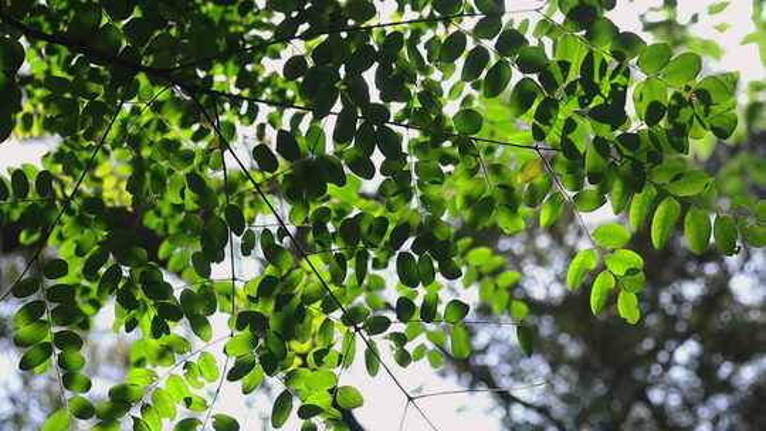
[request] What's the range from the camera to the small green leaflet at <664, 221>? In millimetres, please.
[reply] 800 millimetres
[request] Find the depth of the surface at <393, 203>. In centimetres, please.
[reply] 89.5 centimetres
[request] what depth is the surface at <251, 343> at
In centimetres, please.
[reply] 82.5 centimetres
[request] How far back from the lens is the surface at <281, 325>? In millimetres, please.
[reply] 821 millimetres
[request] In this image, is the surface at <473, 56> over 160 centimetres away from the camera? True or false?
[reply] False
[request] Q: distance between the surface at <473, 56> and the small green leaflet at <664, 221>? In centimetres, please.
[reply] 16.2 centimetres
